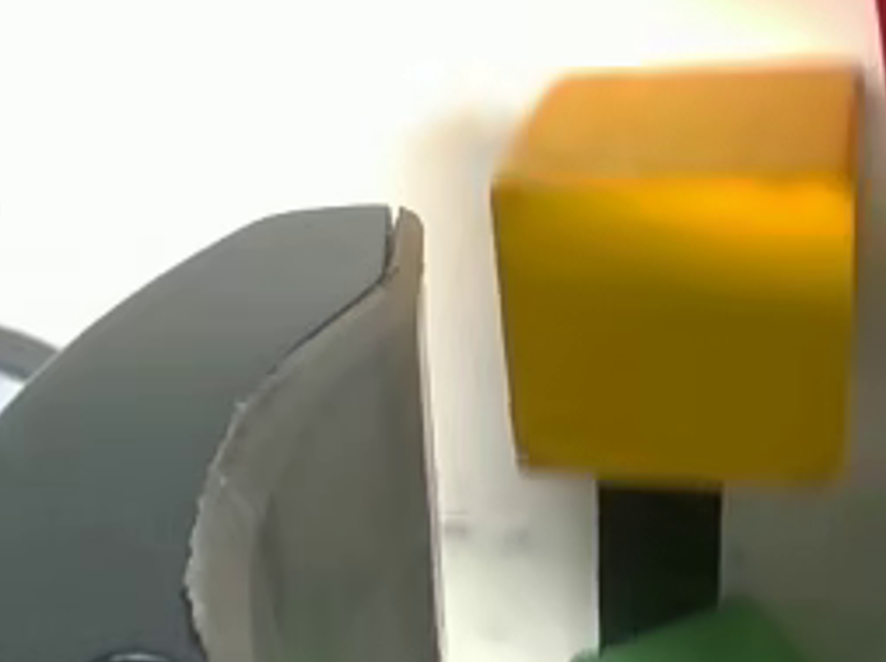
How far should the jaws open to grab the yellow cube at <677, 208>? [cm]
4.0

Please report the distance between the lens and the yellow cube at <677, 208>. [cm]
15.0

